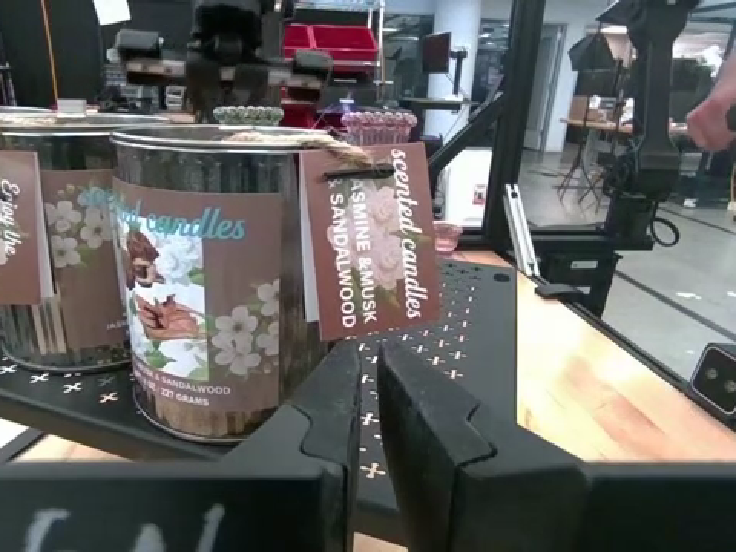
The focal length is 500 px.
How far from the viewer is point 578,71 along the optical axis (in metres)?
4.71

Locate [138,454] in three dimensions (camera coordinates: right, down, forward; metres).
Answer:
(-0.074, 0.058, 0.154)

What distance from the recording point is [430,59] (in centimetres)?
444.1

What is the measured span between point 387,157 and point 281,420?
0.280 ft

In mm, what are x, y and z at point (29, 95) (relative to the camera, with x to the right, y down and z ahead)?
(-2752, -1470, 3803)

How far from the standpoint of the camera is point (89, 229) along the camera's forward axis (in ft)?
0.56

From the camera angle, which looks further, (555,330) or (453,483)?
(555,330)

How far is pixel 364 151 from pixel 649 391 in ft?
1.42

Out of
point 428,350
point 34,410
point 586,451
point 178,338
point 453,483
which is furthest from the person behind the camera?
point 586,451

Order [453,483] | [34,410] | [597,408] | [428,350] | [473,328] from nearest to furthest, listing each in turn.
[453,483] → [34,410] → [428,350] → [473,328] → [597,408]

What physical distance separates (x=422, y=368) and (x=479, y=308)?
0.597 ft

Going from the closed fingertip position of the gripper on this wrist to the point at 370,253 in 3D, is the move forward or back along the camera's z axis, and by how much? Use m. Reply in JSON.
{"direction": "forward", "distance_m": 0.024}

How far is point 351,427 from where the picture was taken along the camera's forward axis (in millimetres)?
72

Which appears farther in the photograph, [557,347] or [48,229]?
[557,347]

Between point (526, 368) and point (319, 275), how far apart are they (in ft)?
1.30

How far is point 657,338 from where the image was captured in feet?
8.07

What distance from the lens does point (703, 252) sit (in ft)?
12.62

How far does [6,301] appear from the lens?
157 millimetres

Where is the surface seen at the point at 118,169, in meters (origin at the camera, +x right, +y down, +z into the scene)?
(-0.071, -0.031, 0.137)

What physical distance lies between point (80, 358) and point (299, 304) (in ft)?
0.34

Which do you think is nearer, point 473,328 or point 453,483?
point 453,483

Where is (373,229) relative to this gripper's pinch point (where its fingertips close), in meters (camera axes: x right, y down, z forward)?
(0.000, -0.033, 0.024)

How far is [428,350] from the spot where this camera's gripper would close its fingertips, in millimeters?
111

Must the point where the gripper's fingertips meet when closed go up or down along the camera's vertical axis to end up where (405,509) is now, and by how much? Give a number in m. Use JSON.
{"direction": "down", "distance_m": 0.020}

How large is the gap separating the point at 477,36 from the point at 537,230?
4.03 metres

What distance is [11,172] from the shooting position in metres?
0.15

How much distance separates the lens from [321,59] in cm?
44.2
